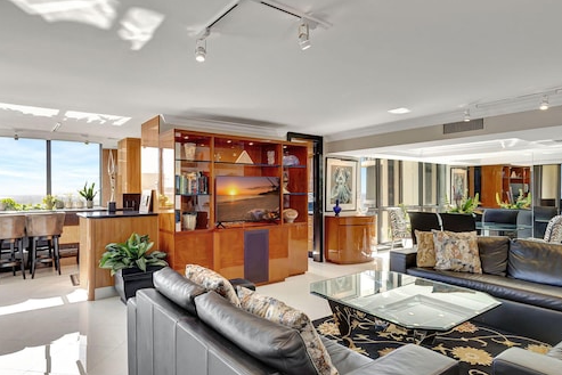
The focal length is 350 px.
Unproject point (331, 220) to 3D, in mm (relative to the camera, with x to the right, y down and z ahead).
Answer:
(934, 620, 6809)

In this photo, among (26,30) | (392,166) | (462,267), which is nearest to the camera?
(26,30)

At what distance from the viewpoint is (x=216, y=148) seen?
512 cm

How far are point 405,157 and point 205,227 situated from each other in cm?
490

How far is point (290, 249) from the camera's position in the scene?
220 inches

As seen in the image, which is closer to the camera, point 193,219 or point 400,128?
point 193,219

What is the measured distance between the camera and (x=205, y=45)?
251 centimetres

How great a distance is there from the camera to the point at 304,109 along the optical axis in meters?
4.68

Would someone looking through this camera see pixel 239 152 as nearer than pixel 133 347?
No

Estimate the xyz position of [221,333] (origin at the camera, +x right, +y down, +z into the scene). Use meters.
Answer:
(-0.27, 0.65, 1.56)

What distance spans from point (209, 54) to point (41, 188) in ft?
21.3

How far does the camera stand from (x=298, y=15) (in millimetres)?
2090

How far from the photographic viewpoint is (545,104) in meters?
3.98

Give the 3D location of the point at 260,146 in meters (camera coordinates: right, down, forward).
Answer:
(-0.34, -0.67, 5.56)

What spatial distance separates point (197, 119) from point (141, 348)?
359cm

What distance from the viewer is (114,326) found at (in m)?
3.39

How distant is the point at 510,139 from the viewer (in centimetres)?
533

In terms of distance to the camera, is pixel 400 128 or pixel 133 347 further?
pixel 400 128

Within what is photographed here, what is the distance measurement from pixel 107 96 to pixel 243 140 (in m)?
1.98

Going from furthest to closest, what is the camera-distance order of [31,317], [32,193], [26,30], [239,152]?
[32,193], [239,152], [31,317], [26,30]

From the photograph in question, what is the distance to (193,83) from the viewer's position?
11.2 feet

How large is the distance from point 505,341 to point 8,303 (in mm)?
5201

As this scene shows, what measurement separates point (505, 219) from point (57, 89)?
7.91 m
